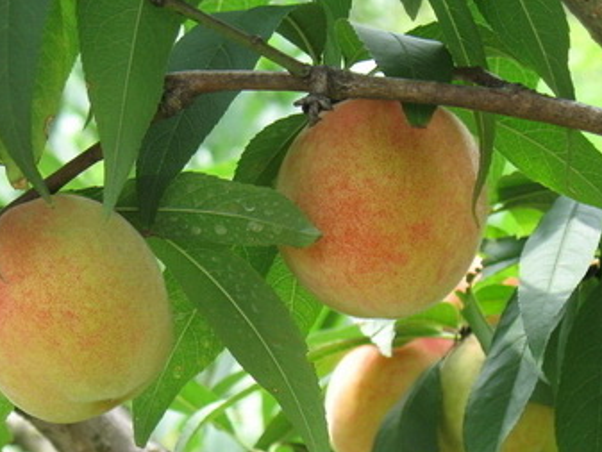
> How far off is the peach near (66, 309) from whoever took this picture? Measure in metres.
0.601 meters
> Find which of the spot at (577, 349) and the spot at (100, 306) lies farther from the camera.
The spot at (577, 349)
> The spot at (356, 356) closer than 0.6 meters to the lens?
No
> What's the camera depth reading for the spot at (349, 165)? Measure in metres.
0.615 meters
> How far would I have to move to get from the spot at (349, 165) to the peach near (66, 309) in a straight line? Measure in metres.
0.093 meters
